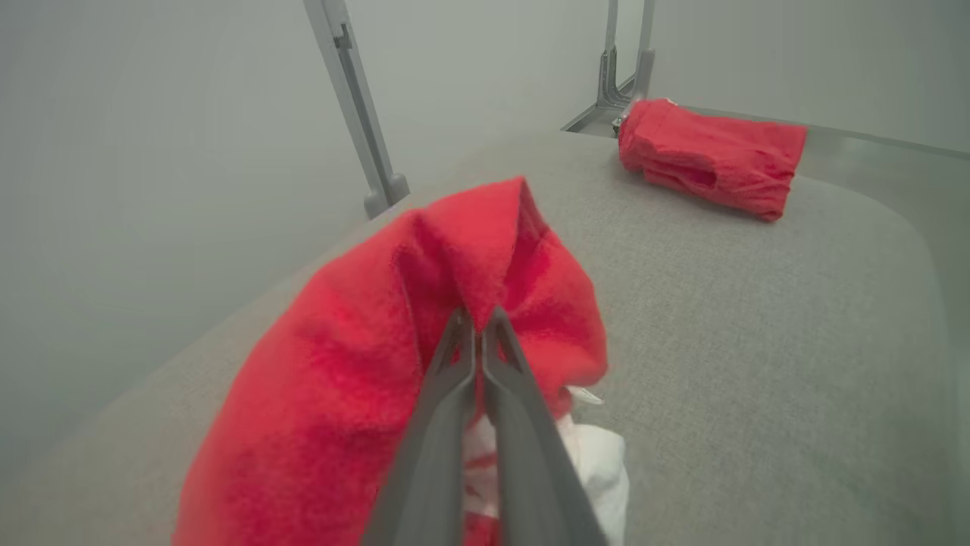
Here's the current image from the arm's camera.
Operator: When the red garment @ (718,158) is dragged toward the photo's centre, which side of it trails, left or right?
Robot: Right.
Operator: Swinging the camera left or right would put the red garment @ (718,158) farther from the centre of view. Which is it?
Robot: Left.
